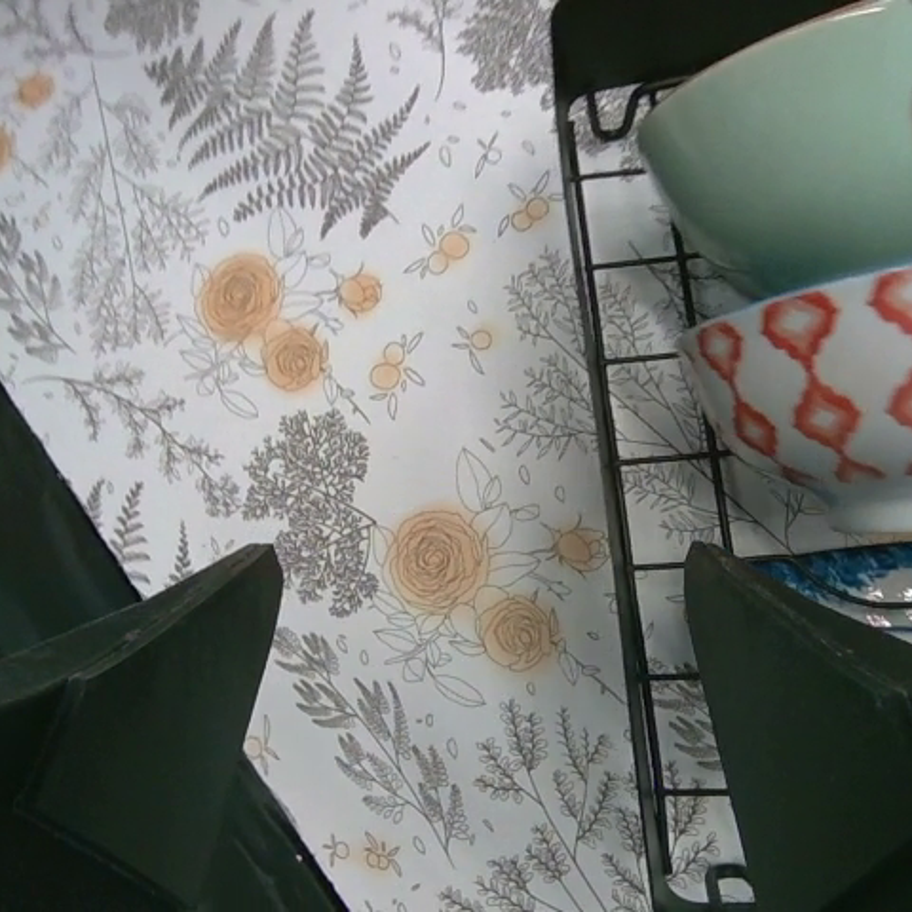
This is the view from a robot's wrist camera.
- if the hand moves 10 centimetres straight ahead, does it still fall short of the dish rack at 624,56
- yep
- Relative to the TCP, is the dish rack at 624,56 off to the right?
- yep
